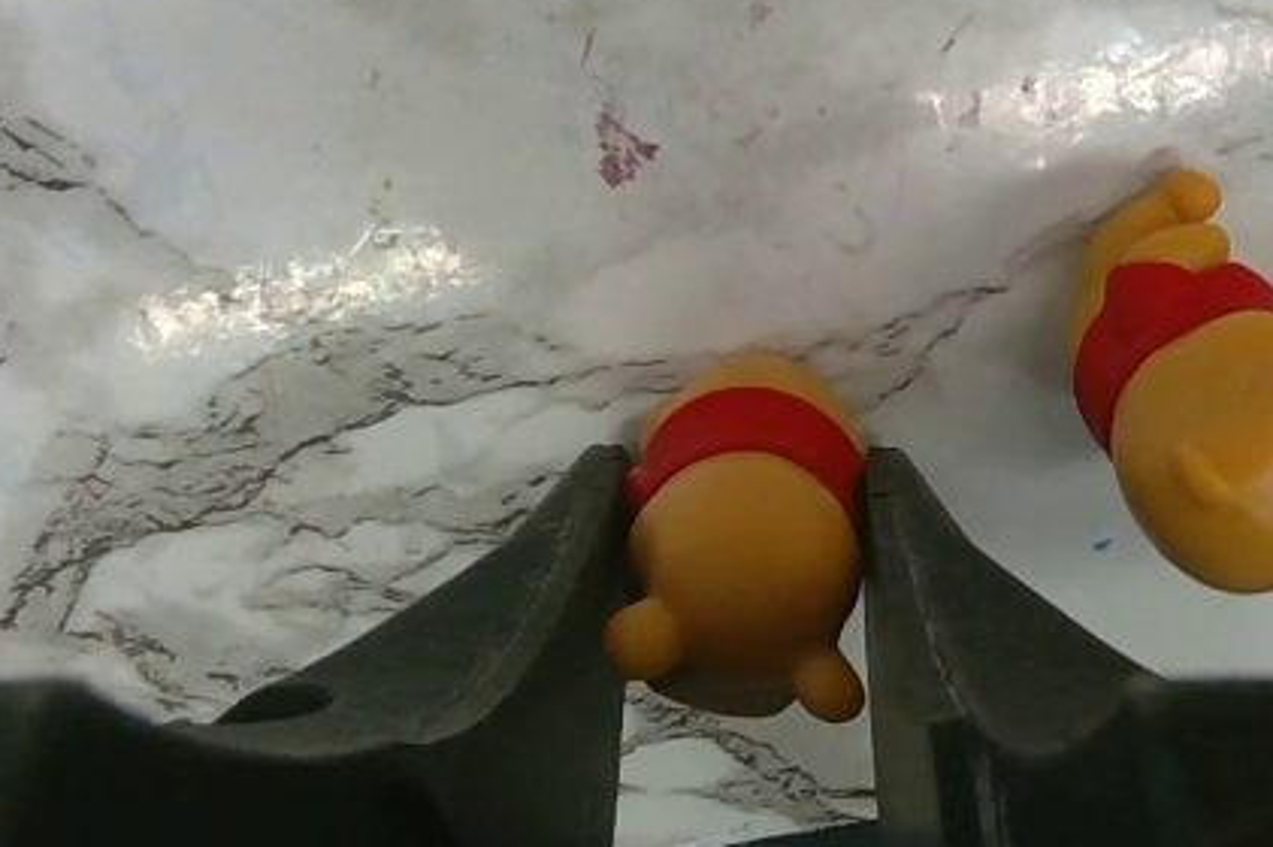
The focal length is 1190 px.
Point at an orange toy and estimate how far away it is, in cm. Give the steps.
Location: (748, 470)
Opposite edges: (634, 523), (857, 543)
Size in pixels = √((857 − 634)² + (543 − 523)²) = 224 px
True size ≈ 2.2 cm
Depth = focal length × true size ÷ size in pixels = 1190 × 2.2 ÷ 224 = 11.7 cm
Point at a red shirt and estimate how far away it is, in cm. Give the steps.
Location: (1150, 304)
Opposite edges: (1075, 381), (1241, 266)
Size in pixels = √((1241 − 1075)² + (381 − 266)²) = 202 px
True size ≈ 2.1 cm
Depth = focal length × true size ÷ size in pixels = 1190 × 2.1 ÷ 202 = 12.4 cm
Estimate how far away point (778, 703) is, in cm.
11.7
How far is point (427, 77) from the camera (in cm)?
13.4
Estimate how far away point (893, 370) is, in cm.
15.0
